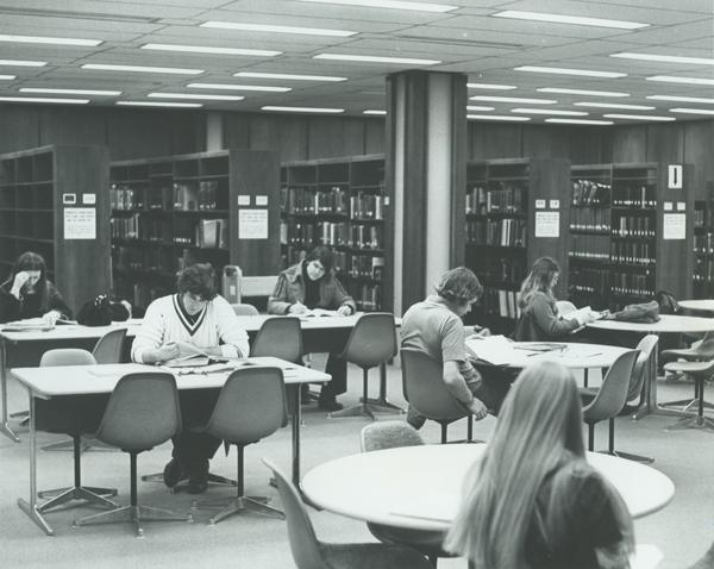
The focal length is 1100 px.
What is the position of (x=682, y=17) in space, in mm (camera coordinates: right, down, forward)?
(2315, -1900, 7828)

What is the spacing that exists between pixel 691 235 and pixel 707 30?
3508 millimetres

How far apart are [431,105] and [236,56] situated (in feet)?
6.62

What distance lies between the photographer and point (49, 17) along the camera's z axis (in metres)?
7.81

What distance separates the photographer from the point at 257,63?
10258 mm

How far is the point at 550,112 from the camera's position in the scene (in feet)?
50.5

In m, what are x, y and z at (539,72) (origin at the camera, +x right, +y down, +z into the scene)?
(1.80, -2.09, 10.84)

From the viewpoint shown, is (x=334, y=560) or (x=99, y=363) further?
(x=99, y=363)

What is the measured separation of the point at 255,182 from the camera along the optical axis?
1085cm

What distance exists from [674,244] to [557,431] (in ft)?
30.1

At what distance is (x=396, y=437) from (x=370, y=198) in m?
7.63

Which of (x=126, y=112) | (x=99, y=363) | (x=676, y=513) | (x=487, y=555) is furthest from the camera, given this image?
(x=126, y=112)

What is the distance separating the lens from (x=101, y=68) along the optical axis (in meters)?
10.6

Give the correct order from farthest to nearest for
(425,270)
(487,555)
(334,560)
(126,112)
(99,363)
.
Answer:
(126,112), (425,270), (99,363), (334,560), (487,555)

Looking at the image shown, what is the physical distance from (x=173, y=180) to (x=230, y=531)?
8257 mm

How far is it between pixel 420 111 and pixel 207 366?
5.19 meters

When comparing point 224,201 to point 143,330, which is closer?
point 143,330

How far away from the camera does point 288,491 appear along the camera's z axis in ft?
11.4

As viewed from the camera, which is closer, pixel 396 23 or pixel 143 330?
pixel 143 330

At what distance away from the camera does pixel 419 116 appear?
416 inches

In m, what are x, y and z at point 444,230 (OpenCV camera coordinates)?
(0.85, -0.53, 10.73)

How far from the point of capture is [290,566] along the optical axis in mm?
5008

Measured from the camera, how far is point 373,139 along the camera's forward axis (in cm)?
1662
